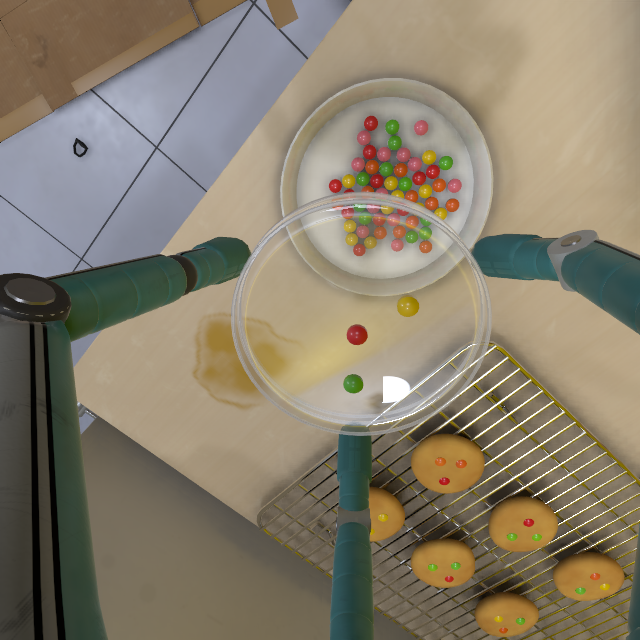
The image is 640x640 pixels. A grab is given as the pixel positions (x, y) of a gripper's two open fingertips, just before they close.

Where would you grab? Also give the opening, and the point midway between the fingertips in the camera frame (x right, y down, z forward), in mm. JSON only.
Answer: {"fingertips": [[69, 139], [91, 155]], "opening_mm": 59, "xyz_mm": [-559, -403, 1004]}

